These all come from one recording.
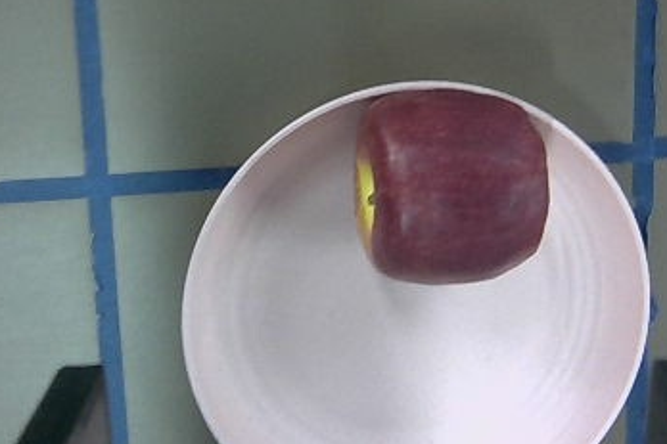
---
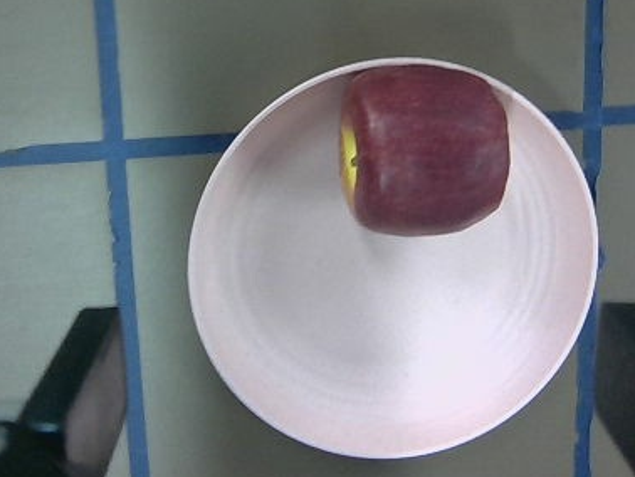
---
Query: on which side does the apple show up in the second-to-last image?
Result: right
